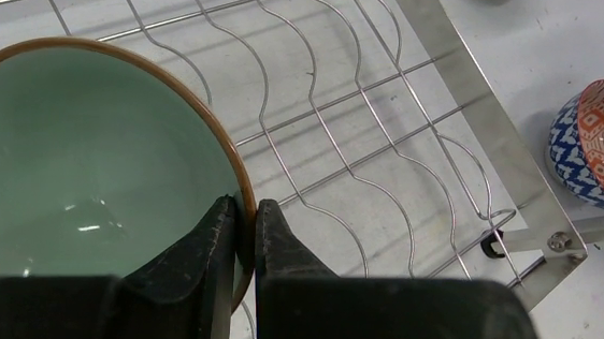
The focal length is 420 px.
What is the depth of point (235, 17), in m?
0.315
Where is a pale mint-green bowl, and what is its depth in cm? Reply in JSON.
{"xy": [82, 160], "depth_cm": 17.8}
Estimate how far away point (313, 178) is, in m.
0.300
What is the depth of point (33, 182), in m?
0.175
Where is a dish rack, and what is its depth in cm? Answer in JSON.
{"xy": [363, 117], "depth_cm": 32.9}
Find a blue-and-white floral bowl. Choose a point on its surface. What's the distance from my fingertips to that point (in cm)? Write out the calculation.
Where the fingertips would meet: at (248, 209), depth ~ 14.9 cm
Blue-and-white floral bowl: at (580, 149), depth ~ 32.1 cm
Ahead = object depth - fingertip depth = 32.1 - 14.9 = 17.2 cm
Right of the fingertips ~ 24.9 cm
Down from the fingertips ~ -2.6 cm
Total distance = sqrt(ahead**2 + right**2 + down**2) = sqrt(17.2**2 + 24.9**2 + (-2.6)**2) = 30.4 cm
